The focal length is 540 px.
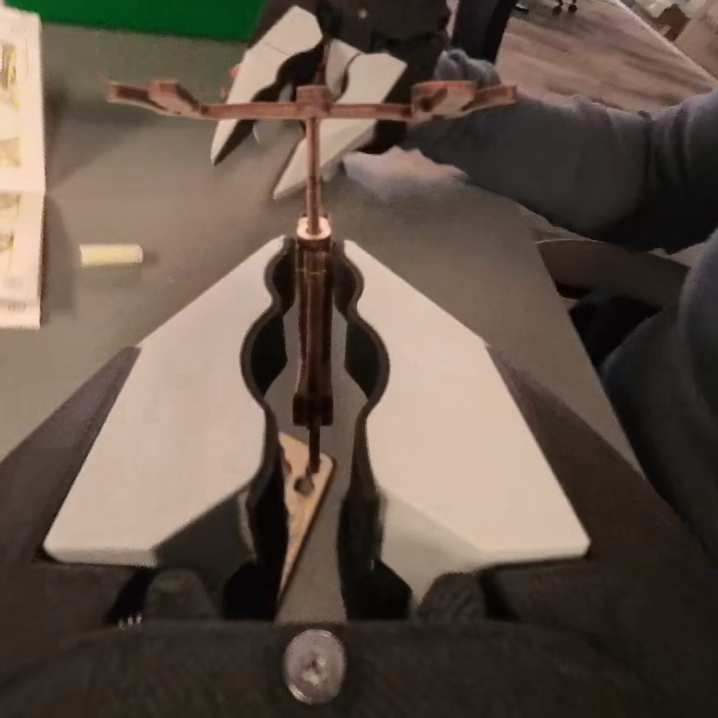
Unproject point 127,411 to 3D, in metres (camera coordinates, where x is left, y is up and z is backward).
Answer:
(0.036, -0.007, -0.082)

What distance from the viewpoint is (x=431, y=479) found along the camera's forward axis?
76 millimetres

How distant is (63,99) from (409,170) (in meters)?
0.244

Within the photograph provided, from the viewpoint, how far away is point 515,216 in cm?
41.1

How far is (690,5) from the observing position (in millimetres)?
4434

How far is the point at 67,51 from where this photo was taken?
1.129 ft

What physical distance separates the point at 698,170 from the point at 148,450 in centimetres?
46.7

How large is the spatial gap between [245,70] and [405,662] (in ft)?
0.890

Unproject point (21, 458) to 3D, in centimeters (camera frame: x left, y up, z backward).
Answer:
(4.7, -1.3, -7.4)

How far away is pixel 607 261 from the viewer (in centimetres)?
57.3

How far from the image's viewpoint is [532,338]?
32.5 centimetres

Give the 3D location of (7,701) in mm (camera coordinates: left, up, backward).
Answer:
(31, -30, -49)

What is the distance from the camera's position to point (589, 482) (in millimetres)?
77

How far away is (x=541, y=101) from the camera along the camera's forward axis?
0.410 m

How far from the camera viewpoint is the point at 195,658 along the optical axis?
5.3cm
